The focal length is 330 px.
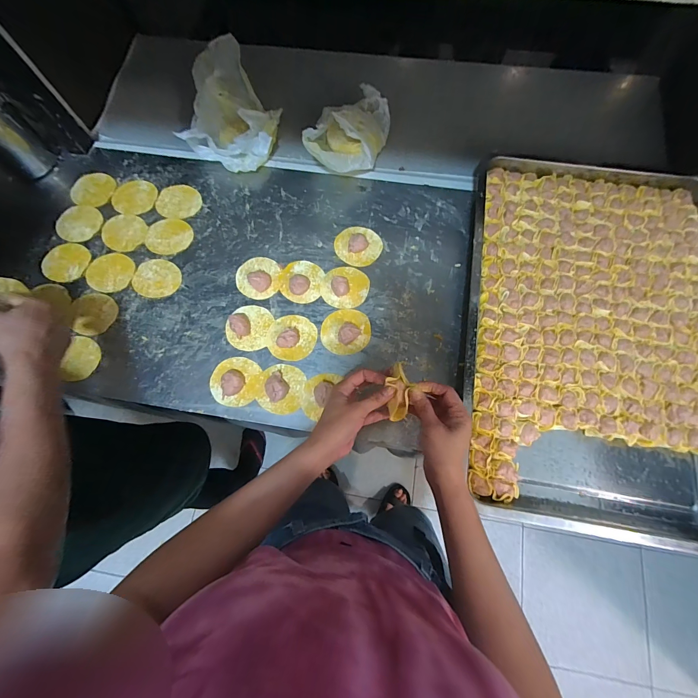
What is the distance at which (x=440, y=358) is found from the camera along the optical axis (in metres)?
0.53

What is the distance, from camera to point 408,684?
17.0 centimetres

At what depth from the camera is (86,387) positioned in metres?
0.53

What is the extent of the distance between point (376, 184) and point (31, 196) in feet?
2.23

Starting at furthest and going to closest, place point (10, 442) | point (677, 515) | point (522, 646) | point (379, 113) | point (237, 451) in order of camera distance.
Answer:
point (237, 451) → point (379, 113) → point (677, 515) → point (10, 442) → point (522, 646)

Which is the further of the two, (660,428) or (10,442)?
(660,428)

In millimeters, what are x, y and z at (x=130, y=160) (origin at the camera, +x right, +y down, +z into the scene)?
(-426, -367, 645)

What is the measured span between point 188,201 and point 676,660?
1846 millimetres

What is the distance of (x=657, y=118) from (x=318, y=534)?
3.119 ft

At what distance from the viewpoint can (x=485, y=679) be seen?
0.18 m

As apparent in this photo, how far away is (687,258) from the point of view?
0.53m

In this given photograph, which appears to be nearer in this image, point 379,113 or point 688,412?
point 688,412

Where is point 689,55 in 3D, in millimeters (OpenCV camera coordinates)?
(606, -523, 590)

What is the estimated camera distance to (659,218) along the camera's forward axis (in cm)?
55.0

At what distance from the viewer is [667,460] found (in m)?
0.47

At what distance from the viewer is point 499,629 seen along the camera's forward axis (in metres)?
0.30

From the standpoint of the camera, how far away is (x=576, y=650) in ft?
3.46

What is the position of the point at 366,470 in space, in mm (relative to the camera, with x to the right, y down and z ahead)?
(66, 456, 1248)

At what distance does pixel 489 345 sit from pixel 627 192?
0.38 metres

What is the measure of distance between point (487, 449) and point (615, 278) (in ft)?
1.14

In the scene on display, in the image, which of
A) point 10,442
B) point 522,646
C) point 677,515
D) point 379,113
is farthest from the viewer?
point 379,113

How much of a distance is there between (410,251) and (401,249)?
0.055 feet
